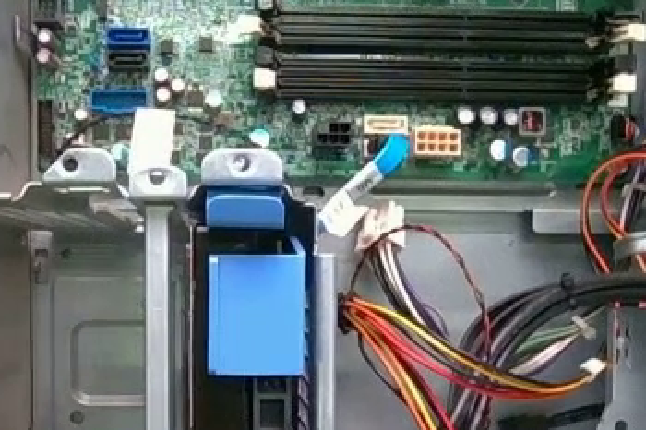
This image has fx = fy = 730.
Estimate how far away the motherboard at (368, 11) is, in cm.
29.4
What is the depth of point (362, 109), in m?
0.294
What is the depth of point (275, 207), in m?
0.150
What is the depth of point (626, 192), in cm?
28.9
